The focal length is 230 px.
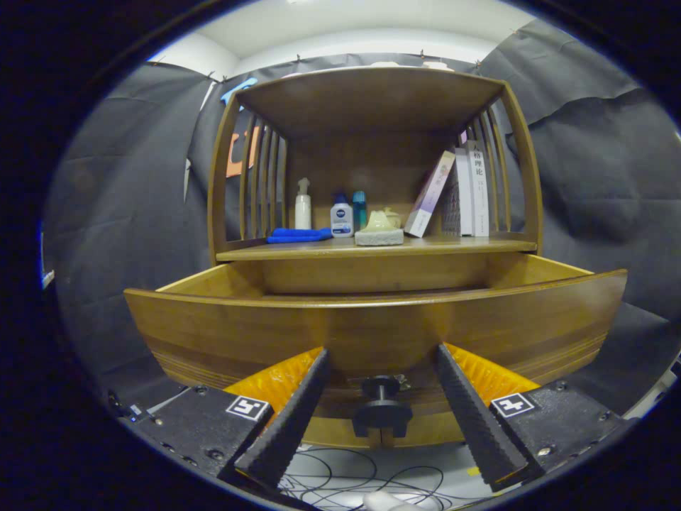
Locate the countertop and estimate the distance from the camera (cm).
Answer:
(475, 245), 29.6 cm

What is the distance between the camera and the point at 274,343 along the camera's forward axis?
0.144 m

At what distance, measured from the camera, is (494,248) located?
11.33 inches

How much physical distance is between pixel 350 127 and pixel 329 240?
38.4cm

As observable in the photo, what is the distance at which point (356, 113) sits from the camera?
18.66 inches

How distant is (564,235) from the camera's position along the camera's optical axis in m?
0.544

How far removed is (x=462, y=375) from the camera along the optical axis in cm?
9.0

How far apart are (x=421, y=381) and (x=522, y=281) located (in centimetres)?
28.7

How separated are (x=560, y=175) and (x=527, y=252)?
63.6 cm

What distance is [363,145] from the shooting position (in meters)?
0.612

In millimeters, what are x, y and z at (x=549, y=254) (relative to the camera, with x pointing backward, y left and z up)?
(-622, -817, 10)

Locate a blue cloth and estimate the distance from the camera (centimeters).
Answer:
(298, 235), 54.1 centimeters

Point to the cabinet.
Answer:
[376,273]

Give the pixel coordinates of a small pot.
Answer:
(394, 220)

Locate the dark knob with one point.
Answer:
(381,411)

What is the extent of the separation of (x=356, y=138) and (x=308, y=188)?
9.01 inches

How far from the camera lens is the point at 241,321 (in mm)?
145

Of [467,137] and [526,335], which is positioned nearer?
[526,335]

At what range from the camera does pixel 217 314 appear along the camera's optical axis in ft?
0.482

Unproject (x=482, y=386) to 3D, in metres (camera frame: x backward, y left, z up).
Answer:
(-0.075, -0.064, -0.073)

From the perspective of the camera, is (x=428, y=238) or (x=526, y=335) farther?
(x=428, y=238)

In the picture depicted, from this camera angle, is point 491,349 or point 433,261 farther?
point 433,261
